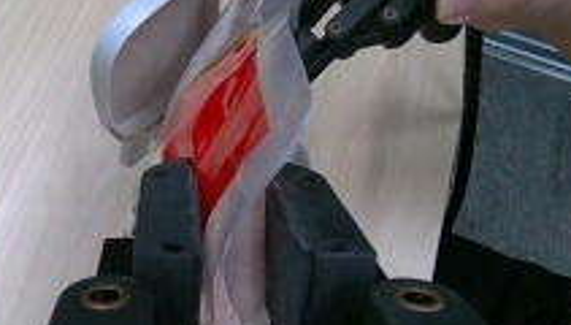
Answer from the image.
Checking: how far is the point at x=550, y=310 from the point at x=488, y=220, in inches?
26.8 inches

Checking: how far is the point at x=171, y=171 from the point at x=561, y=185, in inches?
49.0 inches

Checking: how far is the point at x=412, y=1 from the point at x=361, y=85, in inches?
7.8 inches

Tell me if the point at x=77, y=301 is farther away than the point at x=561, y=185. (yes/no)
no

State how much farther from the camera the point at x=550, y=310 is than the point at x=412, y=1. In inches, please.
8.4 inches

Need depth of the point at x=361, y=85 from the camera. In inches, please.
18.7 inches

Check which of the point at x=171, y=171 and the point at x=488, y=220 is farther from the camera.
the point at x=488, y=220

